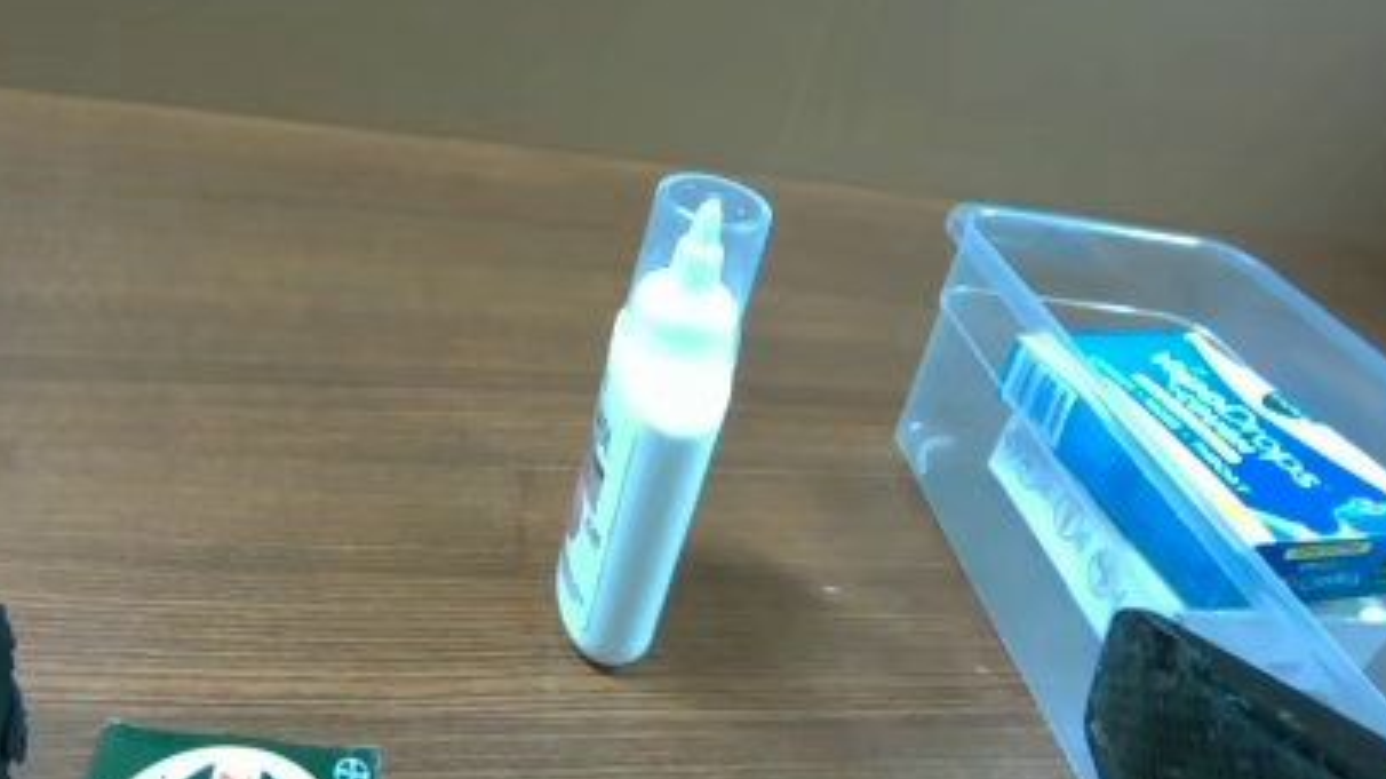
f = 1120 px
### On a centred gripper, which side is a bumper pad against the blue box seen at (1332, 523) least needed, right or left?
Left.

### To push the blue box seen at (1332, 523) off the farther of the photo's left and right edges, which side of it do I poke, left or right?
Right.

